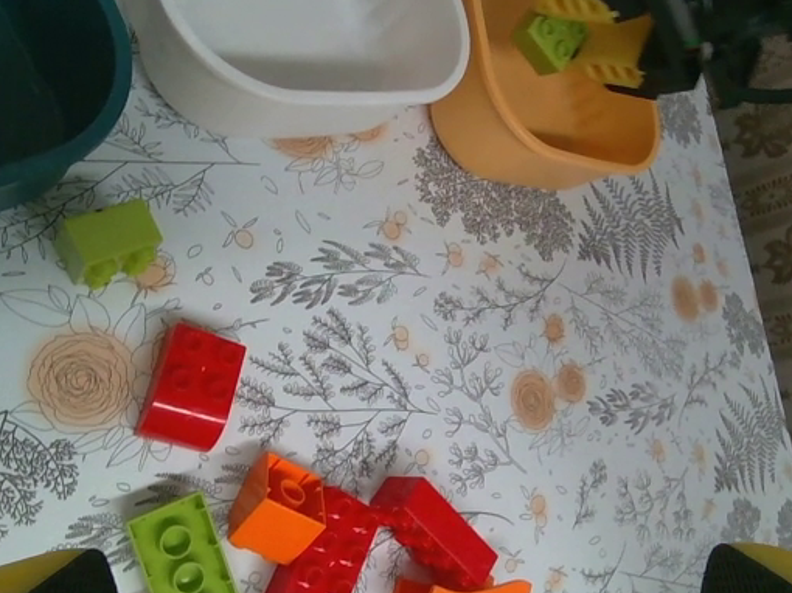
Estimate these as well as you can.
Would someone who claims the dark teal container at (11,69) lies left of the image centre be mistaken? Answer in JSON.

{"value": "no"}

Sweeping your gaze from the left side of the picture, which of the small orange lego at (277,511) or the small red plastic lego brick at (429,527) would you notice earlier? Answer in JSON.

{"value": "the small orange lego"}

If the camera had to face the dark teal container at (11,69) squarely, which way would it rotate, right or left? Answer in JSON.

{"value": "left"}

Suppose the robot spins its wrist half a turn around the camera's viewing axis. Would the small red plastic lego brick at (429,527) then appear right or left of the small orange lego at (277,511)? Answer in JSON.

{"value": "left"}

